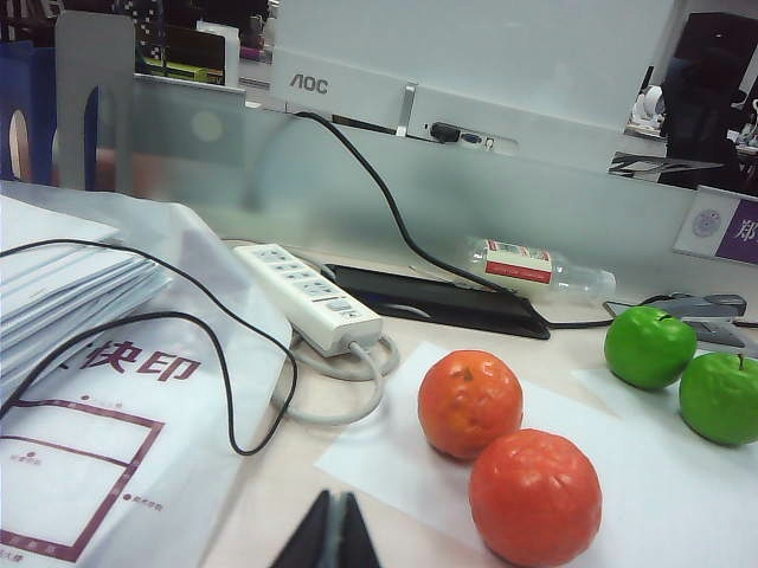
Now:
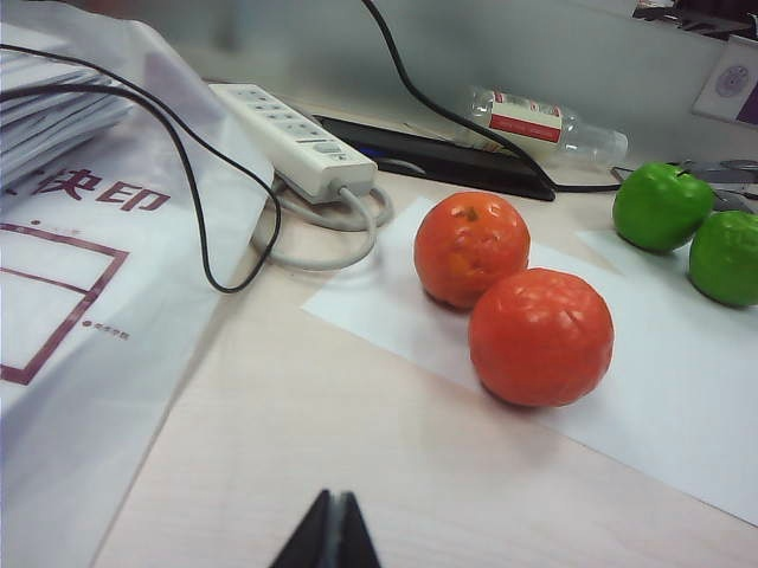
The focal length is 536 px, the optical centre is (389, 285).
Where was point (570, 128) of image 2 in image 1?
[560, 270]
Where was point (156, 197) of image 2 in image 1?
[189, 364]
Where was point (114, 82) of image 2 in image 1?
[157, 265]
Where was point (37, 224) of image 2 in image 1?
[86, 399]
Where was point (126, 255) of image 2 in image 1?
[161, 425]
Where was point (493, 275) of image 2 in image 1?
[490, 431]
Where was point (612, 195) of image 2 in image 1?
[604, 333]
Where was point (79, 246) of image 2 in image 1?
[122, 419]
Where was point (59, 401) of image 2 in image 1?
out of view
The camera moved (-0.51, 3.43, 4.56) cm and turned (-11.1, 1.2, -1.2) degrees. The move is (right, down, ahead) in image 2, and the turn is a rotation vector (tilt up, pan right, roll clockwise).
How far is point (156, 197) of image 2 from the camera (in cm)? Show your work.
Same point in image 1: (189, 364)
Lens distortion: small
With the camera's turn undone = (189, 364) rotated by (11.1, -1.2, 1.2) degrees = (177, 255)
Disparity in y = 255 - 197 = 58 px
Pixels from centre = 255 - 285 = -30 px
Depth = (focal length · move down - pixels from centre · move ahead) / disparity = (536 · 3.43 - (-30) · 4.56) / 58 = (1838.48 - (-136.8)) / 58 = 1975.28 / 58 = 34.1 cm
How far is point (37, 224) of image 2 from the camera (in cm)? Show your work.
Same point in image 1: (86, 399)
Lens distortion: small
With the camera's turn undone = (86, 399) rotated by (11.1, -1.2, 1.2) degrees = (76, 288)
Disparity in y = 288 - 224 = 64 px
Pixels from centre = 288 - 285 = 3 px
Depth = (focal length · move down - pixels from centre · move ahead) / disparity = (536 · 3.43 - 3 · 4.56) / 64 = (1838.48 - 13.68) / 64 = 1824.8 / 64 = 28.5 cm
